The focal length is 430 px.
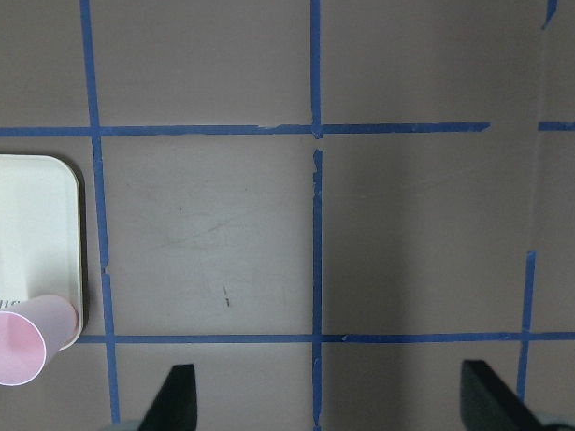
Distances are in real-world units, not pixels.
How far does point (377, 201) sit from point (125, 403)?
1.253ft

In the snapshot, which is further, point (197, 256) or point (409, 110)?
point (197, 256)

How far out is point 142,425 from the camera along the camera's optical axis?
0.369 feet

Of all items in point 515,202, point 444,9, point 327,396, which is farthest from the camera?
point 327,396

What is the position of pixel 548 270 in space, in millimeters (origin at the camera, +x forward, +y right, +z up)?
(486, 295, -62)

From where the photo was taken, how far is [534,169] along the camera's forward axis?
469 millimetres

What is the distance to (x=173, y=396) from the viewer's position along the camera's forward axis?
12.3 cm

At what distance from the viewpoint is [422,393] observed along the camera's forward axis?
1.678ft

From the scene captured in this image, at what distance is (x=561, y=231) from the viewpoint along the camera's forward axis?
47.9 cm

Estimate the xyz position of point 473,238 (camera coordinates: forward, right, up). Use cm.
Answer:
(48.2, 20.8, -2.6)

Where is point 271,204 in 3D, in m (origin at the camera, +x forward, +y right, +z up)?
(0.481, -0.018, 0.012)

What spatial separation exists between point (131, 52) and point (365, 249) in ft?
1.08

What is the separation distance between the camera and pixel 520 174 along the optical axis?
1.541 feet

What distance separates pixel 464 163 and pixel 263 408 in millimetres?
366

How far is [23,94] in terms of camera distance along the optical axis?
46.9 cm

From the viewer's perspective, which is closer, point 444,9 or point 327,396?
point 444,9

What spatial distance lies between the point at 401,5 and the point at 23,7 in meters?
0.39

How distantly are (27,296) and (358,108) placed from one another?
430 mm

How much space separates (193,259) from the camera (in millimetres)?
492

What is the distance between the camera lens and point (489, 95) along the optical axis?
45.8 cm

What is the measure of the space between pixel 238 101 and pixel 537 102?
31.8 centimetres

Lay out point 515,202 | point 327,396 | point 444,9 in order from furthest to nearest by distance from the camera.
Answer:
point 327,396 > point 515,202 > point 444,9
